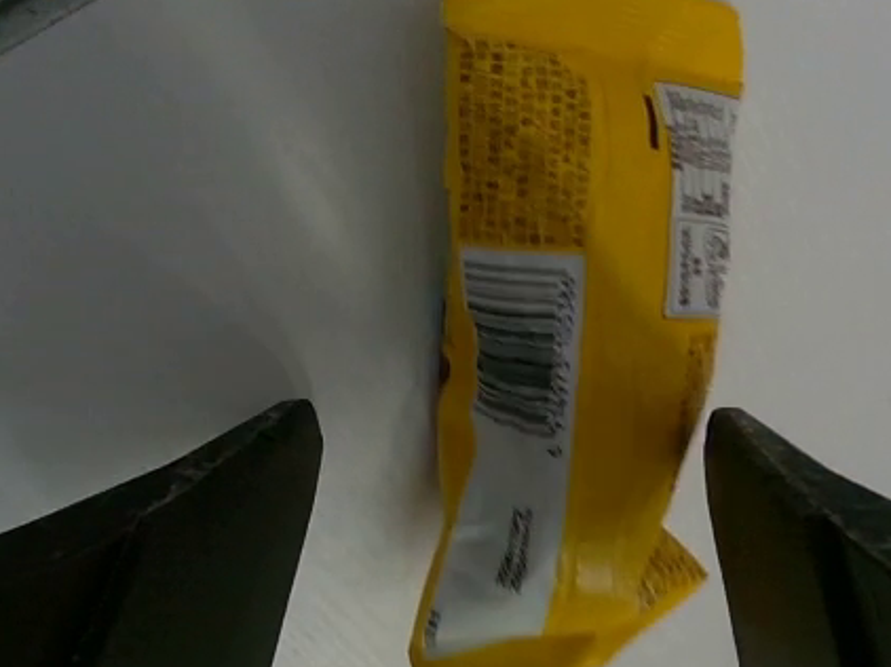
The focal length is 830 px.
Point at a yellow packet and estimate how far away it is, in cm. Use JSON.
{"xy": [592, 79], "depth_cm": 12.9}
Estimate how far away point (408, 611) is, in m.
0.173
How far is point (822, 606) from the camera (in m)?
0.088
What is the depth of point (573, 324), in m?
0.136
